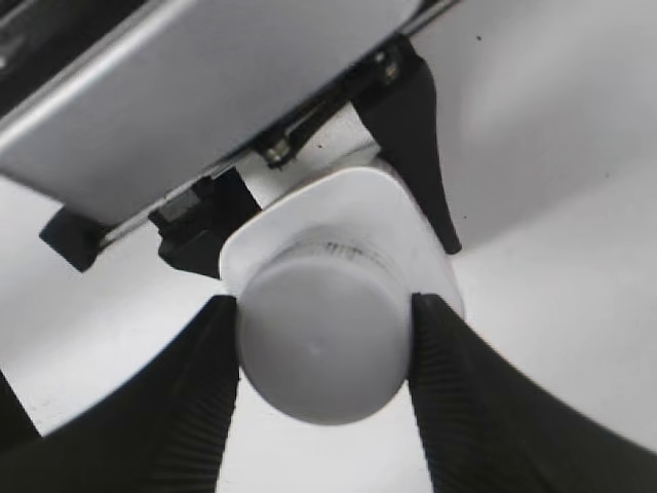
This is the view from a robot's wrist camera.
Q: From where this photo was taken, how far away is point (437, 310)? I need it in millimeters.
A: 108mm
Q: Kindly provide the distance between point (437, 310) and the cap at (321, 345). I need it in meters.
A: 0.027m
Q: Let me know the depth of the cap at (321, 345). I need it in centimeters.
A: 9.8cm
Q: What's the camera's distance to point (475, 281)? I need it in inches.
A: 8.6in
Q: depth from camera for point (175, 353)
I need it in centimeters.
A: 9.0cm
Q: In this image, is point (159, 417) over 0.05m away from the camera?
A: yes
